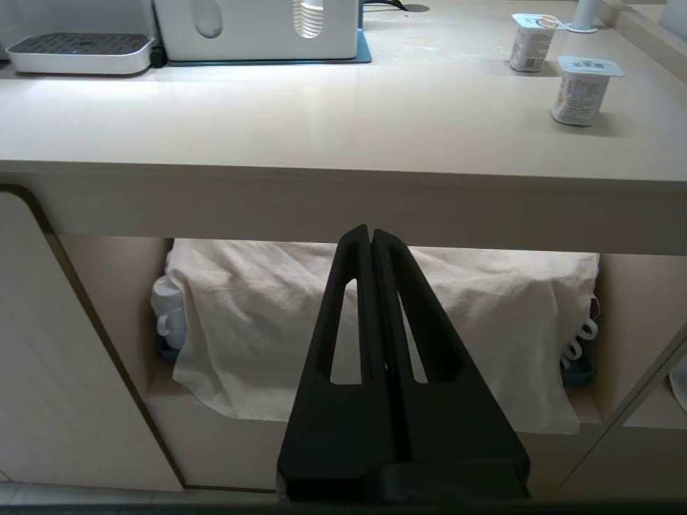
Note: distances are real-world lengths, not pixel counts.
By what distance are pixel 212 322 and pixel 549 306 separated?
556mm

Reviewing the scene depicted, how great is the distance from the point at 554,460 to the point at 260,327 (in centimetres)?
61.9

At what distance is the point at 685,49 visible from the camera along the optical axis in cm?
66.1

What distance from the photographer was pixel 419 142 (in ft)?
1.657

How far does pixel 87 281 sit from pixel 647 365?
2.663 feet

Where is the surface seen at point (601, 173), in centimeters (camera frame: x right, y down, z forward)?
(25.4, -8.3, 46.5)

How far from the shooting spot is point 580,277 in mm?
763

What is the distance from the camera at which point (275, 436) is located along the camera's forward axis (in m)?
0.867

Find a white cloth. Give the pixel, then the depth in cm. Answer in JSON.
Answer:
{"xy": [283, 326], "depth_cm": 80.0}

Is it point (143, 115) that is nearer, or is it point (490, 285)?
point (143, 115)

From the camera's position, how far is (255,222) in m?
0.509

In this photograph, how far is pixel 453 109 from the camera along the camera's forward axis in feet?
1.865

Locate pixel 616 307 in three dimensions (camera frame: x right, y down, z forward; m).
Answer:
(0.447, 0.083, 0.770)

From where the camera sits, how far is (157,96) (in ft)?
1.918

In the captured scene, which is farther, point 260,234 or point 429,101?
point 429,101

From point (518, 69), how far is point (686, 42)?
264 millimetres

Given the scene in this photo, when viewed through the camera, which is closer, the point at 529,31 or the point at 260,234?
the point at 260,234

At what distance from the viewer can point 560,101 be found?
54.2 centimetres
